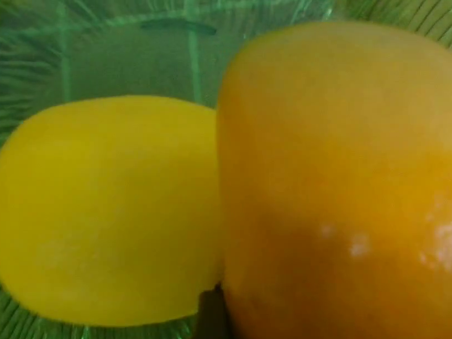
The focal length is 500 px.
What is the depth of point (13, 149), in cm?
14.0
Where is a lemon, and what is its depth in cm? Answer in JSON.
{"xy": [99, 210], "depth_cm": 13.0}
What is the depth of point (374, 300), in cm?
7.9
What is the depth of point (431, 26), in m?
0.164
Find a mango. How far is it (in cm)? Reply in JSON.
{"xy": [364, 210], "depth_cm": 8.0}
